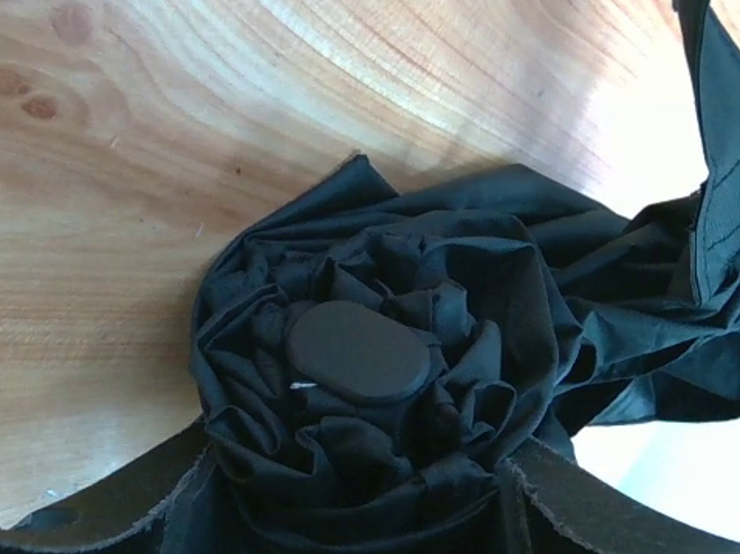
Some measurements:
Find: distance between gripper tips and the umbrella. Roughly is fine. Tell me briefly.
The gap is 3 centimetres.
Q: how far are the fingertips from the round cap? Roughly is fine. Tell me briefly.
About 4 centimetres from the round cap.
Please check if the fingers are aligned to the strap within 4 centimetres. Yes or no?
no
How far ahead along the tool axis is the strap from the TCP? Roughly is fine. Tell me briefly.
5 centimetres more.
